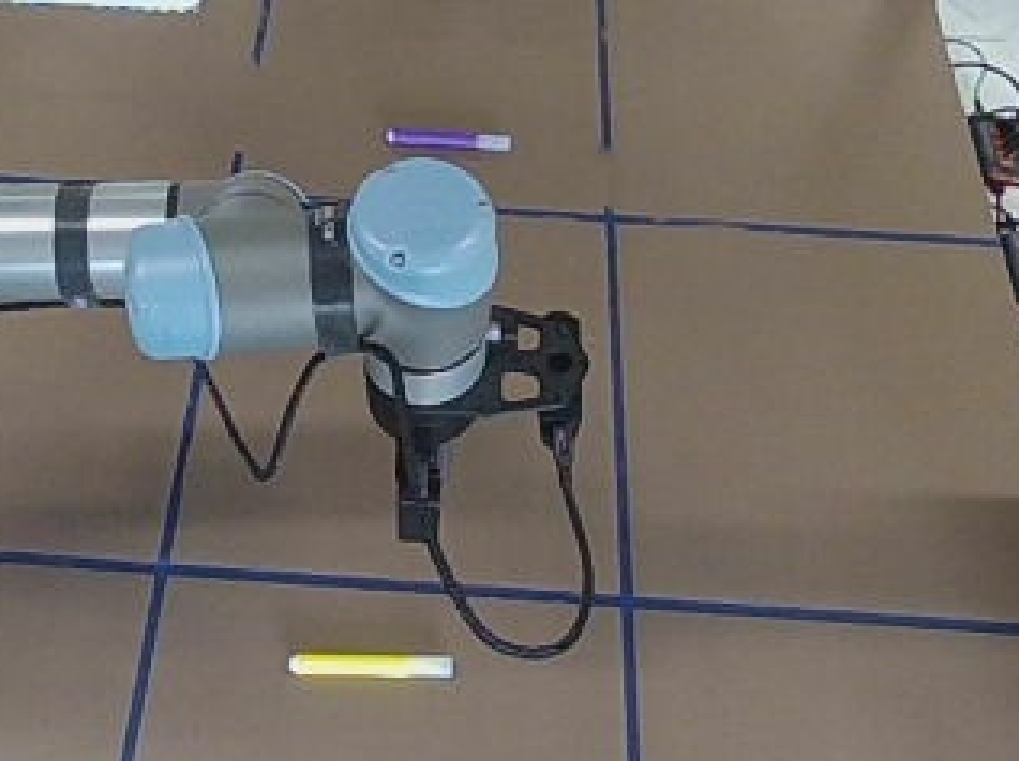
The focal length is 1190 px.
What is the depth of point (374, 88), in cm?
134.4
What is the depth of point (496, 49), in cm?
137.8
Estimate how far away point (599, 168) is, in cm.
127.7
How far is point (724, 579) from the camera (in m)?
1.023
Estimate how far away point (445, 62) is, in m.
1.367
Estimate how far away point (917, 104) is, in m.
1.325
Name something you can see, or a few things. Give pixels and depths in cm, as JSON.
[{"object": "yellow highlighter pen", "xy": [396, 666], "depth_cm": 97.3}]
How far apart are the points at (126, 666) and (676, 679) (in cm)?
45.2
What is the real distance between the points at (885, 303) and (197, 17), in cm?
82.1
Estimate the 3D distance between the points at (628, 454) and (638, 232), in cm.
25.3
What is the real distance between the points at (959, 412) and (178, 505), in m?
0.729
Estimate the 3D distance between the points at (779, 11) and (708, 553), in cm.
69.4
